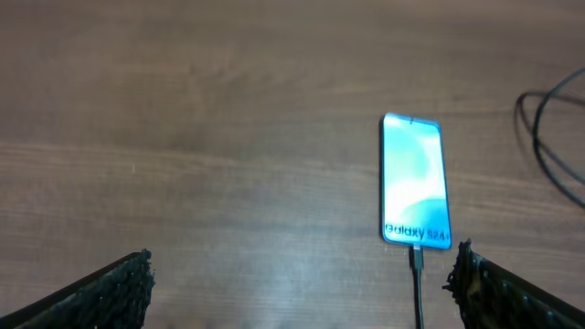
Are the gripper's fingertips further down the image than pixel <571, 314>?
No.
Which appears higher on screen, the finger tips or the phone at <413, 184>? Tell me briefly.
The phone at <413, 184> is higher in the photo.
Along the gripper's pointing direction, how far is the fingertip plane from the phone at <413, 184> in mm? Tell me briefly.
Roughly 219 mm.
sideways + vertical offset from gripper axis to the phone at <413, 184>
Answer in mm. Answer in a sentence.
It's 135 mm right and 93 mm down.
